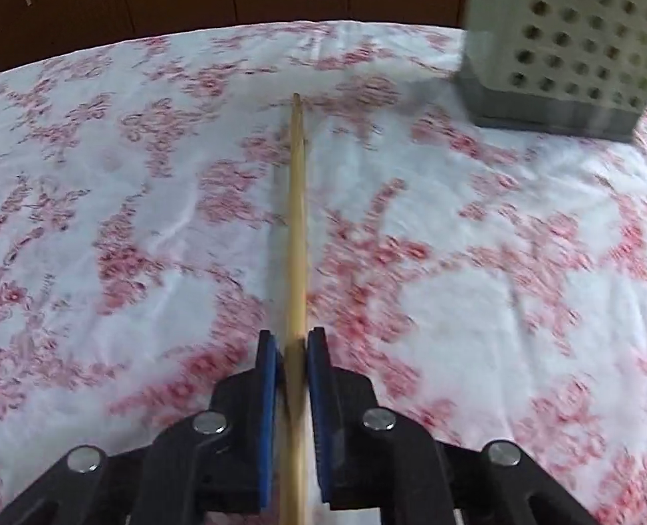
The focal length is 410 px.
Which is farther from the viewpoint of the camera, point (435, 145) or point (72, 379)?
point (435, 145)

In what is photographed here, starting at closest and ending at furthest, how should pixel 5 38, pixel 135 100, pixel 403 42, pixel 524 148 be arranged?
pixel 524 148
pixel 135 100
pixel 403 42
pixel 5 38

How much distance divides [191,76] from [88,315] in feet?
0.555

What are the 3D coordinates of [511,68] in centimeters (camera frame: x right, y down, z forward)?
(9.7, -9.5, 17.3)

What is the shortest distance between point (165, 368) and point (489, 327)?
112mm

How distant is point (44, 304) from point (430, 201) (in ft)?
0.547

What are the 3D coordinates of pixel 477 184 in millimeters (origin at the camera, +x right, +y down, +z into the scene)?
(71, -35, 175)

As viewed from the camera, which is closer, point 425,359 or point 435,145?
point 425,359

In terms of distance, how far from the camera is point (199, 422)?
0.250 feet

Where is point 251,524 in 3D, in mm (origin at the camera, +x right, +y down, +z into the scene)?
(-19, 76, 99)

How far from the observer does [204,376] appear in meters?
0.125

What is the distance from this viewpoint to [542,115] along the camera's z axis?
19.5cm

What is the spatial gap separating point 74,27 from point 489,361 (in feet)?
5.309

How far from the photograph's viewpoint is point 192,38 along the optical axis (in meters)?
0.269

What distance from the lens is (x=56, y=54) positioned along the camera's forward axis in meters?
1.174

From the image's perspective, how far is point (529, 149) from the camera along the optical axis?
7.56 inches

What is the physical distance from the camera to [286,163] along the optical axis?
0.597ft

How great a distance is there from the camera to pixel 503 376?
0.408ft

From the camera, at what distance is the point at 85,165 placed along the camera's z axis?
18.5cm

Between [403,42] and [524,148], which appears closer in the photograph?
[524,148]

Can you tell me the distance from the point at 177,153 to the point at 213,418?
148 mm

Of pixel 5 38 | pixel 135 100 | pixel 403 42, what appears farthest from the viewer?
pixel 5 38
